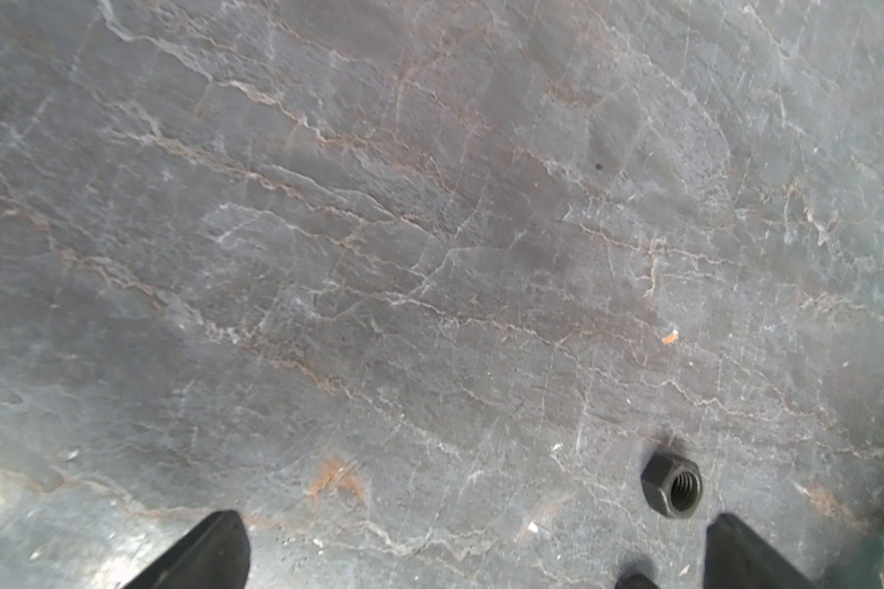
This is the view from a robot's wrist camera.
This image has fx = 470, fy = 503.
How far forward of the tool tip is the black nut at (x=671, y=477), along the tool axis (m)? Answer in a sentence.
Projected onto the approach axis, the distance from the fingertips to the black nut at (x=671, y=477) comes to 0.065 m.
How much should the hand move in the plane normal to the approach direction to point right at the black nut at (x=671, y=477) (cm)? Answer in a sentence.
The sideways and vertical offset from the gripper's axis to the black nut at (x=671, y=477) is 7.9 cm to the right and 5.6 cm down.
